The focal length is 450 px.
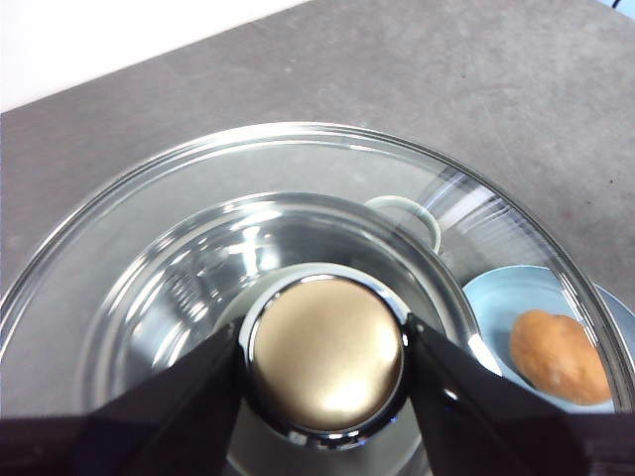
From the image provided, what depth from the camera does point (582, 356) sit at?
0.38 metres

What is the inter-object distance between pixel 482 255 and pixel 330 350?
412mm

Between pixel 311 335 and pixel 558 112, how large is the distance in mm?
630

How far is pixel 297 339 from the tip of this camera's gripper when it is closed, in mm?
26

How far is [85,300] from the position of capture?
42.0cm

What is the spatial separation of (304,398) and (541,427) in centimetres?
5.3

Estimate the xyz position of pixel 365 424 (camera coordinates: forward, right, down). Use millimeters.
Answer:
(104, 9, 43)

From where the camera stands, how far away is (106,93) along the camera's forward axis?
60.0 centimetres

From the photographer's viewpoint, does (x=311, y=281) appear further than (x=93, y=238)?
No

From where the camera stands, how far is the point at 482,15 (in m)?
0.75

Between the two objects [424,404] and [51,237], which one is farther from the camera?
[51,237]

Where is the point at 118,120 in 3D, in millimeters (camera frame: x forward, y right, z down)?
(571, -260, -149)

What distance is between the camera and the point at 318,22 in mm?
719

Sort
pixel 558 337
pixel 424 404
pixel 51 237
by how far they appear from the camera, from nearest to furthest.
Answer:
pixel 424 404 → pixel 51 237 → pixel 558 337

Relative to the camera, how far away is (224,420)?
0.11 m

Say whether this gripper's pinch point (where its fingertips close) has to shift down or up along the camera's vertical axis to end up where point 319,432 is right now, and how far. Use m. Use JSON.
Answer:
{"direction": "down", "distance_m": 0.017}

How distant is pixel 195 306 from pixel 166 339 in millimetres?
17

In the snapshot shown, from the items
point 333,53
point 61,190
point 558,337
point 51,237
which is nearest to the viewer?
point 51,237

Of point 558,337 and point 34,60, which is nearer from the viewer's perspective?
point 558,337

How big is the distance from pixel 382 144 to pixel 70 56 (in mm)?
562

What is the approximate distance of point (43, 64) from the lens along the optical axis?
22.22 inches

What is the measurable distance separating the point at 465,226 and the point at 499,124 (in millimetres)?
458

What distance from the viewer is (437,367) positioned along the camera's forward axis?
103mm

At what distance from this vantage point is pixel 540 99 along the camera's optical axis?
62.8 cm

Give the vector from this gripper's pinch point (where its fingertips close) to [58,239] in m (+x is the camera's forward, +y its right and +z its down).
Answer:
(0.024, -0.092, -0.027)

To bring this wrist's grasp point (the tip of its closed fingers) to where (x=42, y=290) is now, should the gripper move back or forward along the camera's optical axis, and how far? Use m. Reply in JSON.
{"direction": "forward", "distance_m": 0.021}

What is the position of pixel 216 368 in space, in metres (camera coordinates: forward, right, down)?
(0.102, -0.024, 0.029)
